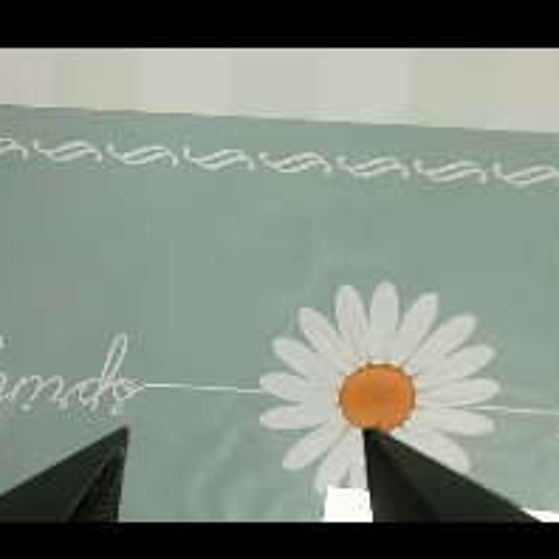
Say how far pixel (227,396) is from pixel (283,461). (Unit: mm) Number only.
Answer: 48
Range to pixel (156,196) (mm)? Number only.
Answer: 313
Distance of pixel (227,396) from the lens (mm)? Number only.
Answer: 338
